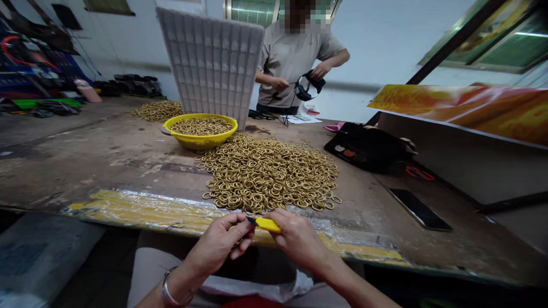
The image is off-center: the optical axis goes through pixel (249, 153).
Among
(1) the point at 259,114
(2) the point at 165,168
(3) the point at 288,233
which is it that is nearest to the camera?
(3) the point at 288,233

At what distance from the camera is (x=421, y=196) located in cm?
49.3

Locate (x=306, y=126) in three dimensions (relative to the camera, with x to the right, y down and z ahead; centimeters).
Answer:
(43.1, -27.4, 100.4)

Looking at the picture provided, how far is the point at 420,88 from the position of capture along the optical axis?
1.750ft

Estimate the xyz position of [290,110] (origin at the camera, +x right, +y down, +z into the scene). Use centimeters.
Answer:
(38.3, -52.6, 122.8)

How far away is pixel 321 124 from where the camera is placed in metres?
1.063

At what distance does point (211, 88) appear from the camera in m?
0.628

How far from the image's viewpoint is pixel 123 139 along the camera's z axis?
64.0cm

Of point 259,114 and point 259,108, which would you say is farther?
point 259,108

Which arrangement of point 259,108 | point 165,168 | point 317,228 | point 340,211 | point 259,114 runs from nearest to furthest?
point 317,228 → point 340,211 → point 165,168 → point 259,114 → point 259,108

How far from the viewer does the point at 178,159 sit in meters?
0.546

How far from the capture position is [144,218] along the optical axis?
1.104 ft

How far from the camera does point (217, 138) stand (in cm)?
56.2

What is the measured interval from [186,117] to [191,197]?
0.549 metres

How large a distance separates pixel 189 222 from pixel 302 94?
95.1 centimetres

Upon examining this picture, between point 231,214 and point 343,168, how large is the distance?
22.62 inches

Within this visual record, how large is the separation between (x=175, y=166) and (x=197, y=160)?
84mm

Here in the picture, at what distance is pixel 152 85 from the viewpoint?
1.988 meters

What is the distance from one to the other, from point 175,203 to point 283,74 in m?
1.199

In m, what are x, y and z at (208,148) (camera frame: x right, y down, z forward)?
(-0.180, -0.028, 0.585)

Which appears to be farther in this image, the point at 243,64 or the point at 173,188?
the point at 243,64

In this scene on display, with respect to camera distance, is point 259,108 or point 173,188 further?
point 259,108

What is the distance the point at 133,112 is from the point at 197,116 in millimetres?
563
